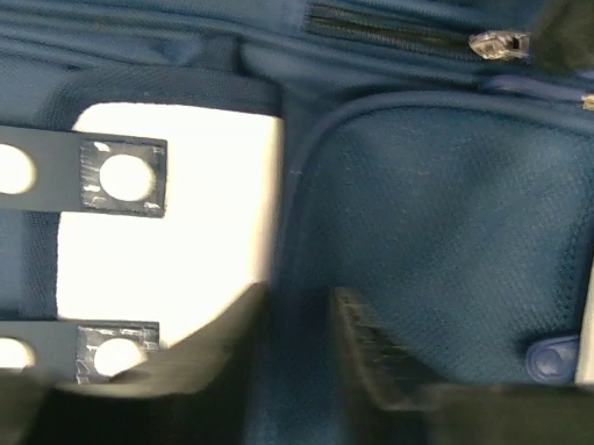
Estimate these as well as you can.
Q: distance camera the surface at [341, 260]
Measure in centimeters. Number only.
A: 13.5
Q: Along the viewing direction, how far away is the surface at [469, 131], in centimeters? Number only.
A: 13.2
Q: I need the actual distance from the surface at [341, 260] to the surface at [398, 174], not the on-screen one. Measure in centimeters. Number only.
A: 3.0
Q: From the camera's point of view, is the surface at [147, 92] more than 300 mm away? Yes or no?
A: No.
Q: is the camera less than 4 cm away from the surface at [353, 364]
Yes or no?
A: No.
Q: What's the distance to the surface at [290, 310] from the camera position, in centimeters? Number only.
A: 13.4
